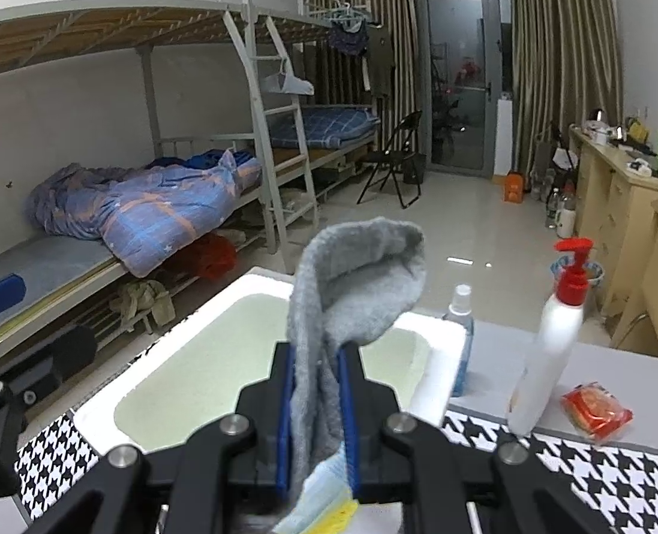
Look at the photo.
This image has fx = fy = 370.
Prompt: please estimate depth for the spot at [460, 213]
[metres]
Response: 2.784 metres, roughly.

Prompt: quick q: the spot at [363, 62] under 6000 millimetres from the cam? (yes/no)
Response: yes

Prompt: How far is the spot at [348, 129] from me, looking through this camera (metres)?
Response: 3.179 metres or so.

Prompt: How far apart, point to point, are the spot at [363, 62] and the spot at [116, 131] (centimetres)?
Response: It comes to 228.2 centimetres.

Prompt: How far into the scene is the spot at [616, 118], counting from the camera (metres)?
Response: Approximately 2.447 metres.

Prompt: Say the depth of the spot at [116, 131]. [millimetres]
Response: 2045 millimetres.

